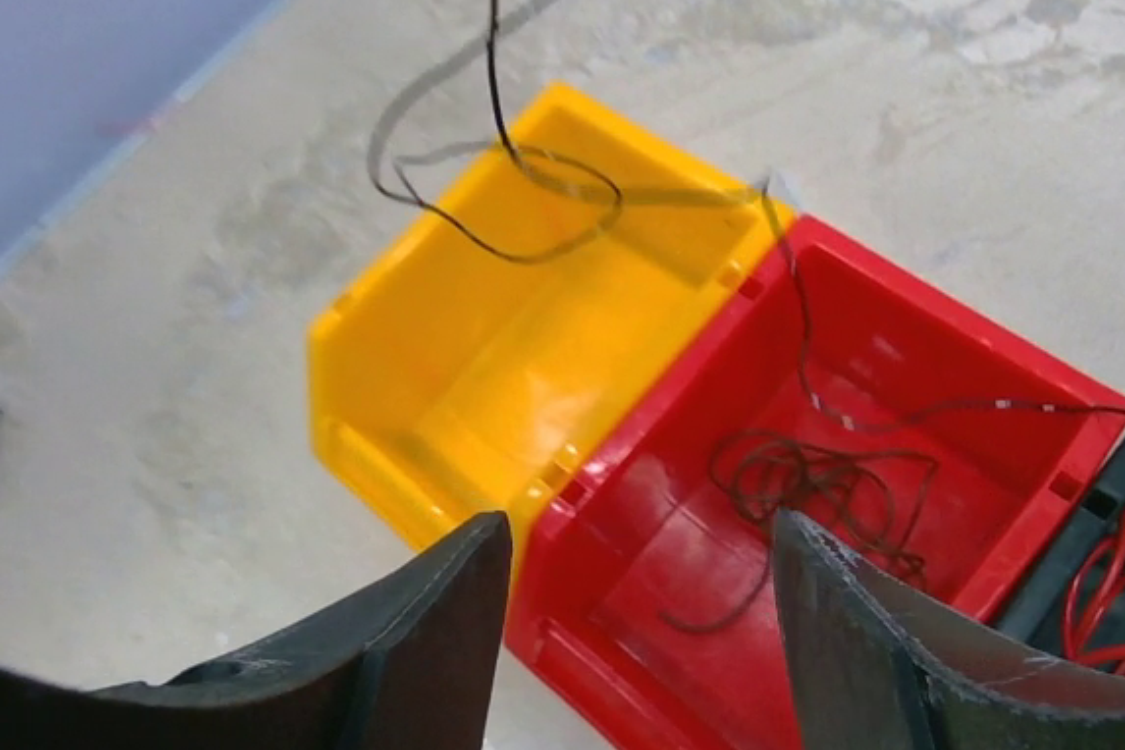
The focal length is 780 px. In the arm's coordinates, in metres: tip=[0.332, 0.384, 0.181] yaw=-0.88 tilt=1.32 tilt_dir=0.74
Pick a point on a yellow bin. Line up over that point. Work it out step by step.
Yellow bin: pixel (474, 374)
Where the gripper would land: (726, 659)
Gap right in the image ≈ -0.109 m
Gap up in the image ≈ 0.129 m
Image right, in the arm's axes = (cos(yaw), sin(yaw)) = (cos(-0.88), sin(-0.88)) = (0.637, -0.771)
Image up, in the arm's axes = (-sin(yaw), cos(yaw)) = (0.771, 0.637)
Move = gap right · image right + gap up · image up = -0.109 · (0.637, -0.771) + 0.129 · (0.771, 0.637) = (0.030, 0.166) m
Target = tip + move = (0.332, 0.384) + (0.030, 0.166) = (0.362, 0.550) m
Distance to move = √(0.030² + 0.166²) = 0.169 m
Already lined up (within 0.02 m)? 0.169 ≥ 0.02, so no
